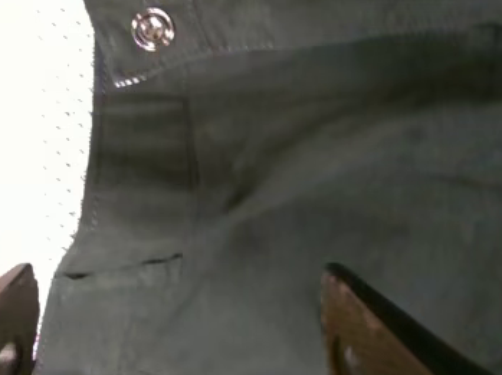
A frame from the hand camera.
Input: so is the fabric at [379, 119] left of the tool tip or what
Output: no
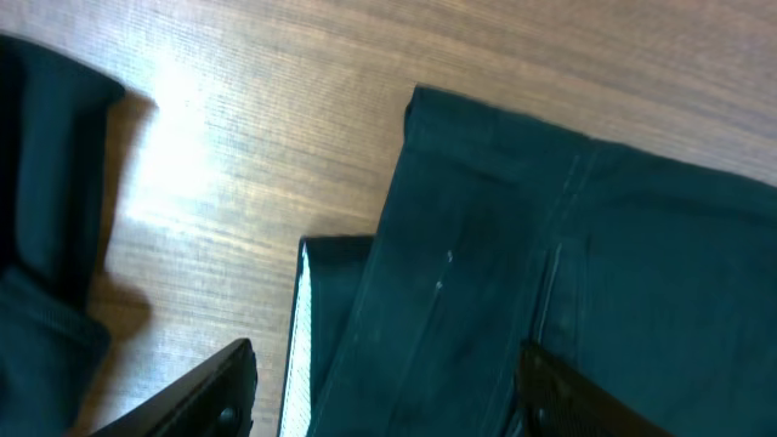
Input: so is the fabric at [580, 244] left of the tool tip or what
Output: no
